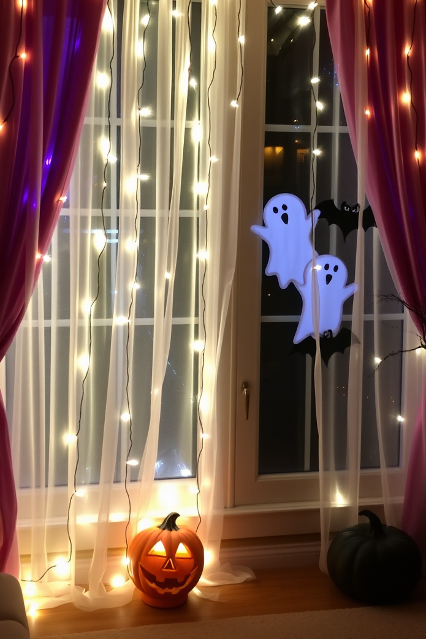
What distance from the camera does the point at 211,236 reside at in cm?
310

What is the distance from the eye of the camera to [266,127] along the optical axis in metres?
3.25

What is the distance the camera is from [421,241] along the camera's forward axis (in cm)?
322

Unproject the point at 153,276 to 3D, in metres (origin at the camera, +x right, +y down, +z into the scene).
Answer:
(-0.24, -0.17, 3.14)

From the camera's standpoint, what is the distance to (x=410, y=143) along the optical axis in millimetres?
3174

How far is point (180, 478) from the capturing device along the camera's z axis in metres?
3.28

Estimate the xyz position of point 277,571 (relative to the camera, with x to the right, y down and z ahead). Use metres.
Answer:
(0.27, 1.05, 3.35)

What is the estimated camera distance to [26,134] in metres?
2.83

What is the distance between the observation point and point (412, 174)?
3.18 m

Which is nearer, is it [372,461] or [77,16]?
[77,16]

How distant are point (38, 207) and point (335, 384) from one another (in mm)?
1433

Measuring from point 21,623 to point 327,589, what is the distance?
1.47 meters

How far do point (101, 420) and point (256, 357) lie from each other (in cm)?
70

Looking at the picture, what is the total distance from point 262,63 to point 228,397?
1.38 m

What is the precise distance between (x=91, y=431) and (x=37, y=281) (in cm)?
64

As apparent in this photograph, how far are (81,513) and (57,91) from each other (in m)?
1.62

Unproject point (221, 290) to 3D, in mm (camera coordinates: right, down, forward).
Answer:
(34, -115, 3114)

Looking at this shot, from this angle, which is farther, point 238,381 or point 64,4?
point 238,381

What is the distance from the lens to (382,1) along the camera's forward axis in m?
3.12

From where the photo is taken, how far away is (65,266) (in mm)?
3033
